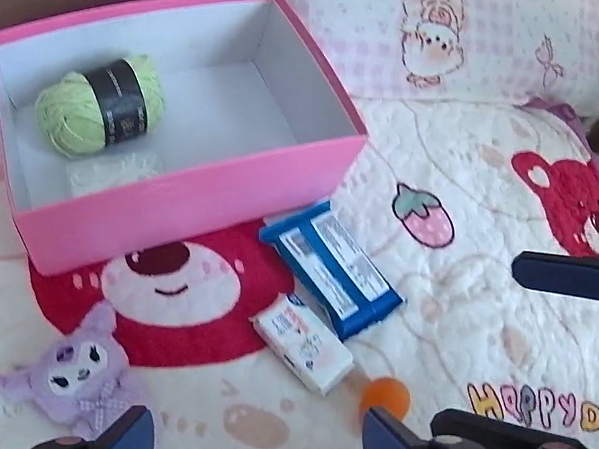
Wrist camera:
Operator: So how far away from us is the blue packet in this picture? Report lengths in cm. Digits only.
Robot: 44.1
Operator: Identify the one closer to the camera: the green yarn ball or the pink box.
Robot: green yarn ball
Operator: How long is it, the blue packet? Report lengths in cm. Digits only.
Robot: 12.1
